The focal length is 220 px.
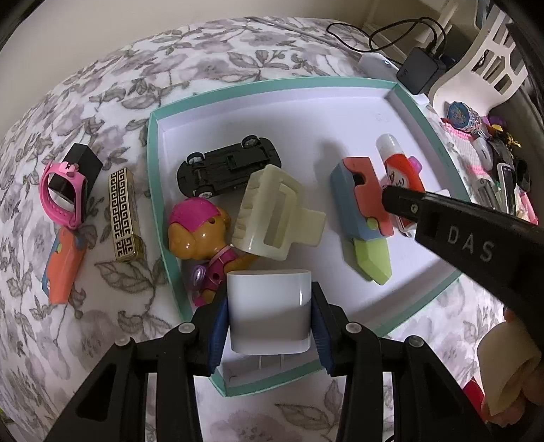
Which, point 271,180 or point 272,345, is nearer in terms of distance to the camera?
point 272,345

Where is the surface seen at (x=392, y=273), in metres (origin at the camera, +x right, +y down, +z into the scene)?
(0.106, 0.045, 0.164)

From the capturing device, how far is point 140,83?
20.3 cm

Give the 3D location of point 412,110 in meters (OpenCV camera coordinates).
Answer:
(0.179, -0.143, 0.207)

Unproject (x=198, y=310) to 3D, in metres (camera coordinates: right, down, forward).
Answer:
(-0.034, 0.041, 0.090)

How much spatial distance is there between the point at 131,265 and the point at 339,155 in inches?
8.18

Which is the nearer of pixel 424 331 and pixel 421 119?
pixel 424 331

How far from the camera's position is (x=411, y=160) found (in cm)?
19.0

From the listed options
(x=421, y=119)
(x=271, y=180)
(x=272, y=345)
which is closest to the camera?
(x=272, y=345)

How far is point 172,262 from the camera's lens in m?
0.129

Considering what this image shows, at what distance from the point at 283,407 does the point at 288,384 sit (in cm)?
2.4

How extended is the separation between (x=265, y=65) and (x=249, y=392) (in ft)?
1.075

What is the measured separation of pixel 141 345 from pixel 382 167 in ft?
0.768

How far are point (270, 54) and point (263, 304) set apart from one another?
11.92 inches

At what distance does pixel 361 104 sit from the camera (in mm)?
220

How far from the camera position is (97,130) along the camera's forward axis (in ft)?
0.587

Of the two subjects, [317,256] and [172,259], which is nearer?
[172,259]

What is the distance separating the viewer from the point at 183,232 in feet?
0.386

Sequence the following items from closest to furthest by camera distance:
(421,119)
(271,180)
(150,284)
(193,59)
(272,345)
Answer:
(272,345), (271,180), (150,284), (421,119), (193,59)

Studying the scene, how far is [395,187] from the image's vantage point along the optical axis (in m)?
0.124

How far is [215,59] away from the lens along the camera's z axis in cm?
22.4

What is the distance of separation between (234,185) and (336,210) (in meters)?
0.086

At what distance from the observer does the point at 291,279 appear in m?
0.101
